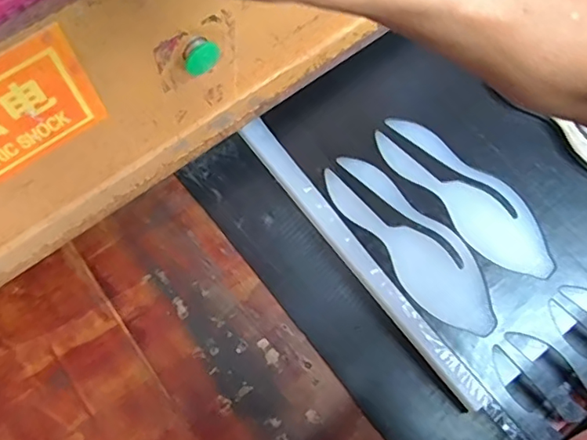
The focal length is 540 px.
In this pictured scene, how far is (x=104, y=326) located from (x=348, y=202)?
1.141ft

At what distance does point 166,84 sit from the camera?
0.555m

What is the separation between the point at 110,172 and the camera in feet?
2.018

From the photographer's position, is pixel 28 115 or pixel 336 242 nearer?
pixel 28 115

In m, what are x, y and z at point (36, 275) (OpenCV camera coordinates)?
(-0.333, 0.071, 0.691)

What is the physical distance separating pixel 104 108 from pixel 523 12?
0.373m

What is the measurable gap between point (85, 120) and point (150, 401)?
1.132 feet

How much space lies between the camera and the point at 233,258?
2.331 ft

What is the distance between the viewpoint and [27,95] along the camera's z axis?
1.451 ft

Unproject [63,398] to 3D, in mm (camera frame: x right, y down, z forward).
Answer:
(-278, 216, 646)

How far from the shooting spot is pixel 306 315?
2.281 ft

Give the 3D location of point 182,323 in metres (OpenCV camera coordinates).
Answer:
(-0.139, 0.131, 0.679)

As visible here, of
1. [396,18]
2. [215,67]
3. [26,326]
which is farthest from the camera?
[26,326]

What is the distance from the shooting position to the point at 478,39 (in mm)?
326

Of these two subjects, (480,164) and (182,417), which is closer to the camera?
(182,417)

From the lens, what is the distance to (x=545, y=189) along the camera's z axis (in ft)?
2.385

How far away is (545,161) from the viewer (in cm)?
73.0

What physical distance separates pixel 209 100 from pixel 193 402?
36.2 centimetres

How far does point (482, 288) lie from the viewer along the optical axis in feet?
2.222

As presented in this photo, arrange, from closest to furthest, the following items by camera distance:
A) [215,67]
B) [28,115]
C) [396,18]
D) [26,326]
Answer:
[396,18] < [28,115] < [215,67] < [26,326]

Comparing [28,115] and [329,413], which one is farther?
[329,413]

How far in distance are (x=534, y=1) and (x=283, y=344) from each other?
0.485m

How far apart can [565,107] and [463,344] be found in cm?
37.0
